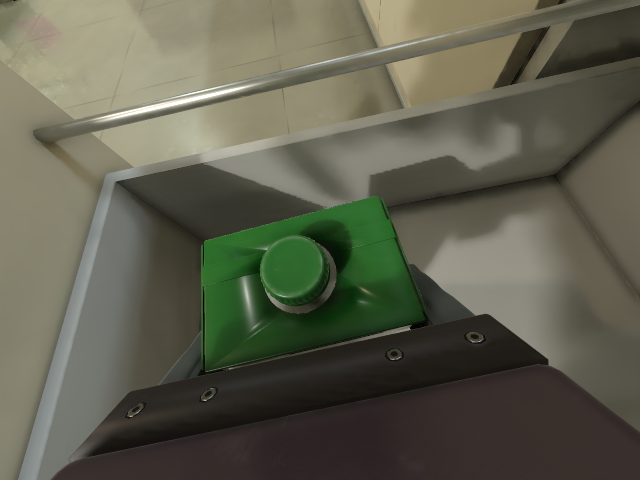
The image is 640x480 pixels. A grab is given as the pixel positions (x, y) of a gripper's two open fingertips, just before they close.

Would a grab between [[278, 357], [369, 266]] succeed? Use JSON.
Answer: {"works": false, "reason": "slips"}

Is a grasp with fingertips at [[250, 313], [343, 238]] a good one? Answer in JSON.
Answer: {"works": true}

